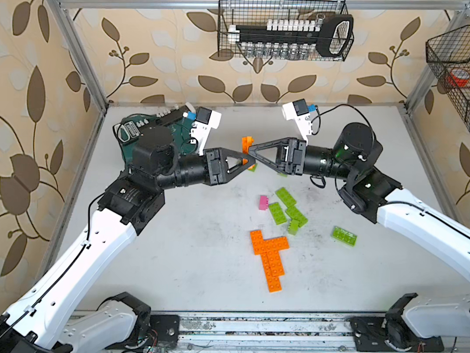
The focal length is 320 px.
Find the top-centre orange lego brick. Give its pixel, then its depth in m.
(271, 245), 0.874 m
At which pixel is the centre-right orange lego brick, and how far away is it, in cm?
(275, 266), 84.5 cm
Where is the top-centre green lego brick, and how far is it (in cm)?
(283, 194), 99.3 cm
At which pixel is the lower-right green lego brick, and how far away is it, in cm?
(345, 236), 90.4 cm
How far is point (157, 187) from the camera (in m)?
0.539
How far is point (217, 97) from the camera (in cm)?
123.8
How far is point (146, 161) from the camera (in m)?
0.509
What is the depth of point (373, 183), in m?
0.579
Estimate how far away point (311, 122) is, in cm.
63.3
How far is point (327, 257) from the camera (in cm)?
87.7
